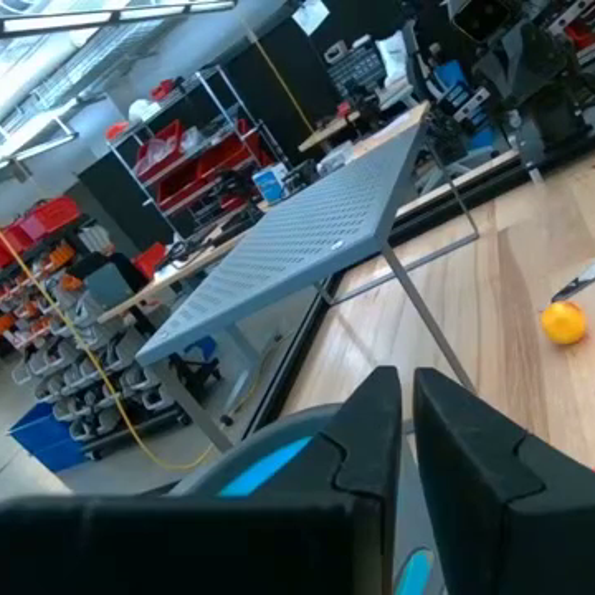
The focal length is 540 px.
**what's the side-to-side gap from the fingers to the orange fruit at pixel [561, 316]**
Right by 5.2 in.

**How far must I push the gripper forward so the fingertips line up with the orange fruit at pixel [561, 316]?**
~10.2 in.

